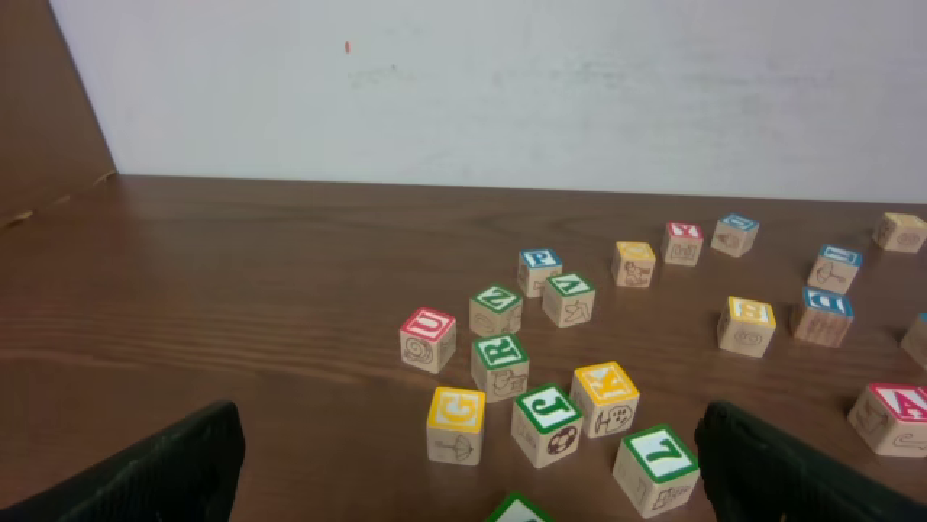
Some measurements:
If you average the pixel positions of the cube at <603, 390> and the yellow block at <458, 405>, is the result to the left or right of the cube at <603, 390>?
left
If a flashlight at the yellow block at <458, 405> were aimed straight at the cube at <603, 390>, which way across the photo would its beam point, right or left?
right
